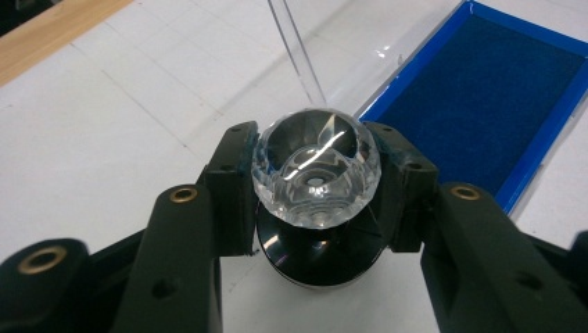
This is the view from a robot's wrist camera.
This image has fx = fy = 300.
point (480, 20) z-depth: 0.186m.
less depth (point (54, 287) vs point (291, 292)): Point (54, 287).
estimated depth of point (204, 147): 0.181m.
